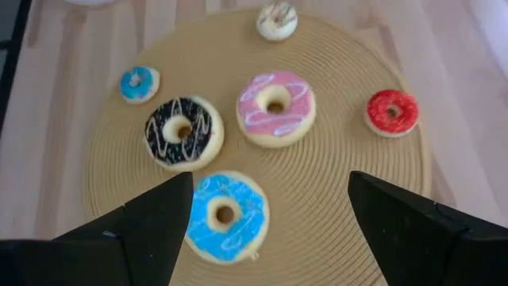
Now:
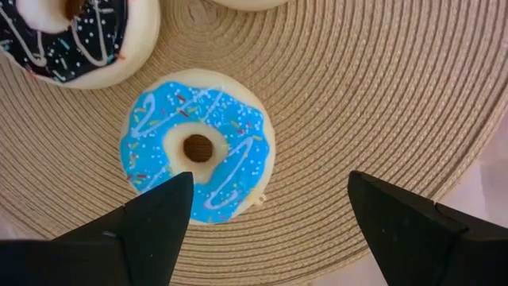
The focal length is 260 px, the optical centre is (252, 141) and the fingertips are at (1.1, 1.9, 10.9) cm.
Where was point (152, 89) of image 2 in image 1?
[210, 176]
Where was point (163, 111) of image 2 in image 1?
[212, 188]
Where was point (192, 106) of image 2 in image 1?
[228, 187]
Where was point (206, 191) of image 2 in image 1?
[223, 237]
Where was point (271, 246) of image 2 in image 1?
out of view
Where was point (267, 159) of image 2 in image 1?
[262, 225]
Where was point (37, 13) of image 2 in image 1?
[169, 134]
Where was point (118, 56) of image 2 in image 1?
[198, 158]
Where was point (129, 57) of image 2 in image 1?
[203, 159]
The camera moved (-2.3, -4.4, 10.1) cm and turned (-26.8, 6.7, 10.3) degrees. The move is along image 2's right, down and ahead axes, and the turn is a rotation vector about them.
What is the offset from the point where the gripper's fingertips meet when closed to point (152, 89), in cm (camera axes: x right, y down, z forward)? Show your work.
Same point in image 1: (210, 176)
Lens distortion: small
With the camera's turn undone = (210, 176) rotated by (26.8, -6.7, -10.3) degrees = (171, 61)
Parallax in y = 61 − 89 = -28 px
Pixels from centre = 61 − 141 = -80 px
Depth = (focal length × move down − pixels from centre × move ahead) ÷ parallax = (260 × (-4.4) − (-80) × 10.1) ÷ (-28) = (-1144 − (-808)) ÷ (-28) = -336 ÷ (-28) = 12.0 cm
Right of the camera = (x − centre x) × depth ÷ focal length = (152 − 252) × 12.0 ÷ 260 = -4.6 cm
Down from the camera = (y − centre y) × depth ÷ focal length = (89 − 141) × 12.0 ÷ 260 = -2.4 cm
From the fingertips = (right, down, depth) − fingertips = (-4.6, -2.4, 12.0) − (1.1, 1.9, 10.9) = (-5.7, -4.3, 1.1) cm
Between the fingers? no
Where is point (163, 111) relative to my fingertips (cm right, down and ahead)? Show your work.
Same point in image 1: (212, 188)
Lens distortion: small
With the camera's turn undone = (212, 188) rotated by (26.8, -6.7, -10.3) degrees = (177, 74)
Parallax in y = 74 − 111 = -37 px
Pixels from centre = 74 − 141 = -67 px
Depth = (focal length × move down − pixels from centre × move ahead) ÷ parallax = (260 × (-4.4) − (-67) × 10.1) ÷ (-37) = (-1144 − (-676.7)) ÷ (-37) = -467.3 ÷ (-37) = 12.6 cm
Right of the camera = (x − centre x) × depth ÷ focal length = (163 − 252) × 12.6 ÷ 260 = -4.3 cm
Down from the camera = (y − centre y) × depth ÷ focal length = (111 − 141) × 12.6 ÷ 260 = -1.5 cm
From the fingertips = (right, down, depth) − fingertips = (-4.3, -1.5, 12.6) − (1.1, 1.9, 10.9) = (-5.4, -3.4, 1.7) cm
Between the fingers? no
